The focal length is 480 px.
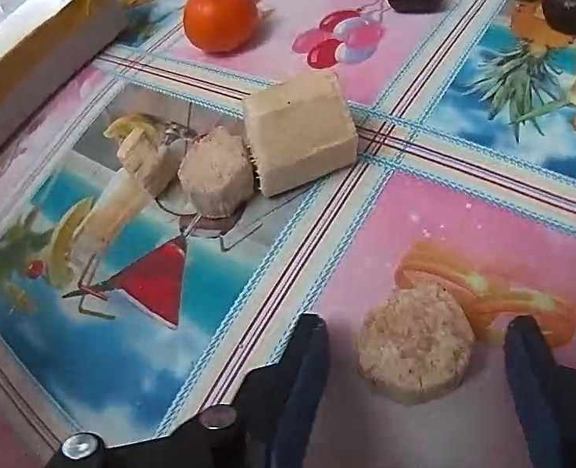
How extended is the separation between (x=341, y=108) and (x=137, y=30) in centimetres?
17.4

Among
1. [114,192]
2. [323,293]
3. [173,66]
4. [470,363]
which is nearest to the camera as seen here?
[470,363]

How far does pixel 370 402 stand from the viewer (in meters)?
0.120

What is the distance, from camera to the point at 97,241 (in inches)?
6.84

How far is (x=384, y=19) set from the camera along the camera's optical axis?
20.4 centimetres

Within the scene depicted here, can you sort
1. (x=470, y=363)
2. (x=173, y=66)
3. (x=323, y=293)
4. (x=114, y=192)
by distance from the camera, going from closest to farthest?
(x=470, y=363) < (x=323, y=293) < (x=114, y=192) < (x=173, y=66)

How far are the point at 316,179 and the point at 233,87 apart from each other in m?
0.067

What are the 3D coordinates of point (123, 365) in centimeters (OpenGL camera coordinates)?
(-5.4, -4.1, -14.4)

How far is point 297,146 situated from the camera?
14.3 centimetres

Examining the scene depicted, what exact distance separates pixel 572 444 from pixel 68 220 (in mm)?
186

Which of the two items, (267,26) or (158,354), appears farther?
(267,26)

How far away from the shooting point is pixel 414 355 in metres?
0.109

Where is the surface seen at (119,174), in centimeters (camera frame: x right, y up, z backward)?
(-7.0, 2.3, -18.9)

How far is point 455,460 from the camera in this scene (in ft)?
0.347

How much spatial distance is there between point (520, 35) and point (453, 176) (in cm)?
8.9

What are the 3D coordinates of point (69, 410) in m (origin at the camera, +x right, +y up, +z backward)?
(-0.075, -0.057, -0.140)

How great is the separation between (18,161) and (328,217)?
0.556 ft

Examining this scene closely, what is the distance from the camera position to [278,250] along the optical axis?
0.495 feet

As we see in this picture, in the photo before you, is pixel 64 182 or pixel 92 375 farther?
pixel 64 182

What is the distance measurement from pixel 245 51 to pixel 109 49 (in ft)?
0.304

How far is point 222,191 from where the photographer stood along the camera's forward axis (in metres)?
0.150

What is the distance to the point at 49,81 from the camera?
0.229 meters
